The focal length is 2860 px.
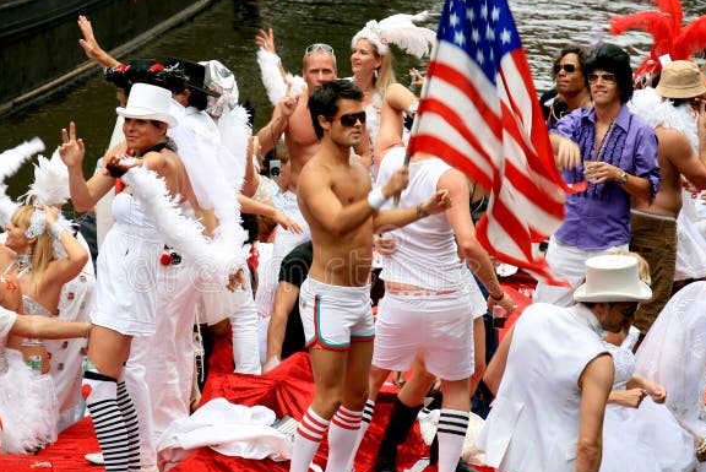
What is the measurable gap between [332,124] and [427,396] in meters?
3.69

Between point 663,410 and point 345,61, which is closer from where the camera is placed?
point 663,410

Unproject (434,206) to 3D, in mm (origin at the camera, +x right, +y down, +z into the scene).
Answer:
(309, -112, 10850)

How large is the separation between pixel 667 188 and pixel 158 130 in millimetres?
3215

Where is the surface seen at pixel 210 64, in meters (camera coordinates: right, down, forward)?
(-0.76, -0.91, 15.22)

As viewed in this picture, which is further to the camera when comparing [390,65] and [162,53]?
[162,53]

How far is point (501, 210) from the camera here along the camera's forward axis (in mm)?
12340

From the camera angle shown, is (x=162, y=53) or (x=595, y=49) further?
(x=162, y=53)

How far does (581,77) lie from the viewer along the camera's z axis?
1647cm

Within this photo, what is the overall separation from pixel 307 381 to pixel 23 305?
1.53 meters

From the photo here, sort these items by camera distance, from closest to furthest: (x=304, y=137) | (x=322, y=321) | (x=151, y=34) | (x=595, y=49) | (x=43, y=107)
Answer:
(x=322, y=321)
(x=595, y=49)
(x=304, y=137)
(x=43, y=107)
(x=151, y=34)

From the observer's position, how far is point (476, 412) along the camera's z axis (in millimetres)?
15332

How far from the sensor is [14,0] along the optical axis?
34.5 m

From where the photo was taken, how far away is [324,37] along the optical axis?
137 ft

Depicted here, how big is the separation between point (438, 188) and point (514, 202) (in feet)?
1.23

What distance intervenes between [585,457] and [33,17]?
25370mm

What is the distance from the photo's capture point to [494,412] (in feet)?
38.5

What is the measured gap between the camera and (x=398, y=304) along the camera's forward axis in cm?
1246

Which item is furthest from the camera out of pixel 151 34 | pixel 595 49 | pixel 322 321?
pixel 151 34

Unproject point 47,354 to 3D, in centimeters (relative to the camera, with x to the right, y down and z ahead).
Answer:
(-156, 61, 1452)

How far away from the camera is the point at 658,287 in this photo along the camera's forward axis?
15.3 meters

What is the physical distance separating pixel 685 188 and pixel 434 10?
28.6m

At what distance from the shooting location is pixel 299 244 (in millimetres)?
16654
